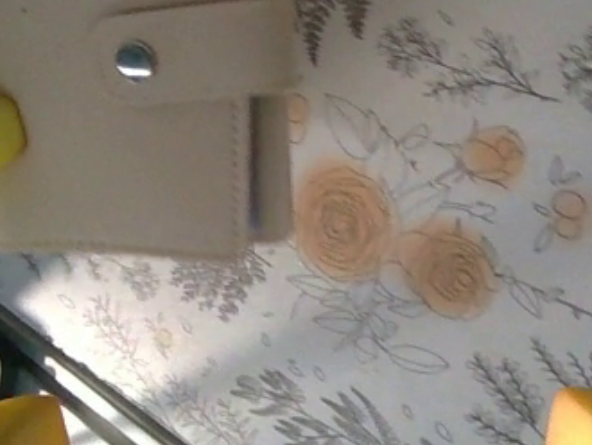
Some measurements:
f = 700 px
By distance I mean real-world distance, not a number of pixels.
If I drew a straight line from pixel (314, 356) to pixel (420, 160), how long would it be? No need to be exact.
A string stretched from pixel (314, 356) to pixel (420, 160) would measure 8 cm.
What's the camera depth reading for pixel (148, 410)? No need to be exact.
In this image, the depth of pixel (148, 410) is roughly 31 cm.
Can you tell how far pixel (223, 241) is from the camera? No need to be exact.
Pixel (223, 241) sits 18 cm from the camera.
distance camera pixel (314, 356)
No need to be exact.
Along the camera's viewing axis, pixel (314, 356) is 25 cm out.
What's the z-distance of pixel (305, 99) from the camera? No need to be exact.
The estimated depth of pixel (305, 99) from the camera is 24 cm.
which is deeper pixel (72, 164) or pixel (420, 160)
Of pixel (72, 164) and pixel (420, 160), the one farther from the camera is pixel (420, 160).
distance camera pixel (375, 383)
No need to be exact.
In camera coordinates, pixel (375, 383) has a depth of 24 cm.
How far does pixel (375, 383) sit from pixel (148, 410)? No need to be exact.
Between pixel (148, 410) and pixel (375, 383), the distance is 12 cm.
